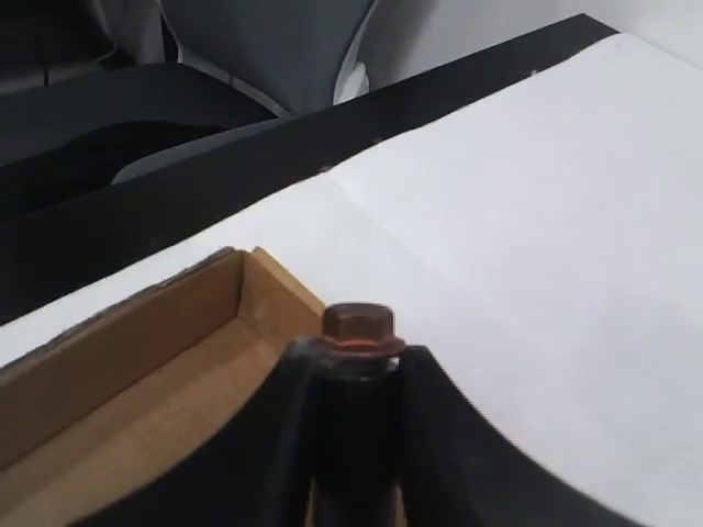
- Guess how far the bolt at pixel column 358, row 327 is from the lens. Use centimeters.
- The bolt at pixel column 358, row 327 sits about 11.1 centimeters away.
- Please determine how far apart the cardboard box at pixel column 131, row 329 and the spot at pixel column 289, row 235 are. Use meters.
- Roughly 0.099 meters in a straight line.
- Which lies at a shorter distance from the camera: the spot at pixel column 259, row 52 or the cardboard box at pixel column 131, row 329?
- The nearer one is the cardboard box at pixel column 131, row 329.
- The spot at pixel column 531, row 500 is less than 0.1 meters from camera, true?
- yes
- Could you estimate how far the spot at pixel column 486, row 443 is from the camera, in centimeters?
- Approximately 7.9 centimeters.
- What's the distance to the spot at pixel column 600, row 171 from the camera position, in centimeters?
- Maybe 36.1 centimeters.
